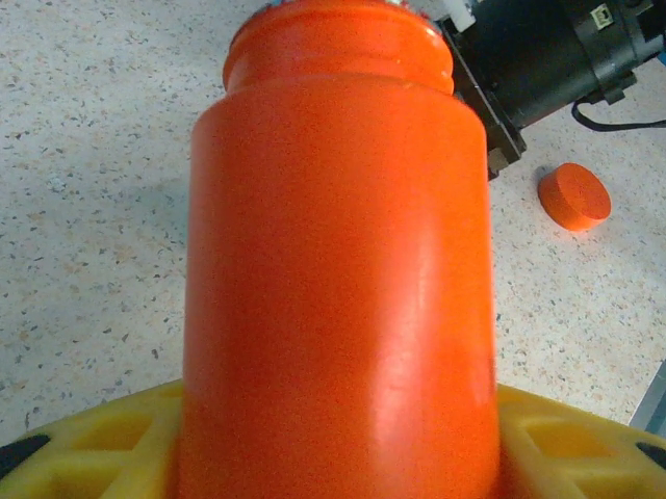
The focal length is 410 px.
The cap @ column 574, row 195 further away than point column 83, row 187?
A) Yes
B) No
A)
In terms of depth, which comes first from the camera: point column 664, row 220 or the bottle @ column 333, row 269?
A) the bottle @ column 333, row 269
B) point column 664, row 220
A)
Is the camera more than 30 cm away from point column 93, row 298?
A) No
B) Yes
A)
